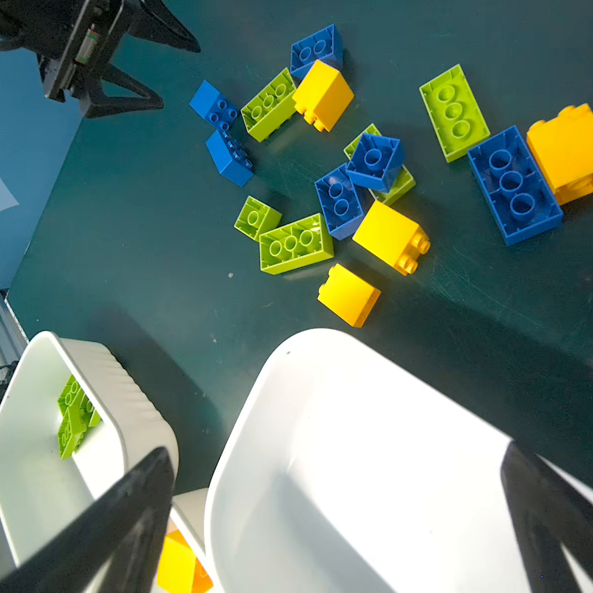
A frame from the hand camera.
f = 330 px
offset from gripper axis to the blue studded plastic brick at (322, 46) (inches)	left: 0.1, up: 5.0
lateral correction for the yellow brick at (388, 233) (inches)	right: 1.7
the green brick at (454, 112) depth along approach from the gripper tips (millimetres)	210
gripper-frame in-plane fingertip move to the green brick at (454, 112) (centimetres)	right: 9.5, up: 7.7
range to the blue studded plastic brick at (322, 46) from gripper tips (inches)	13.4
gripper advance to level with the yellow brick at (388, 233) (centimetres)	15.6
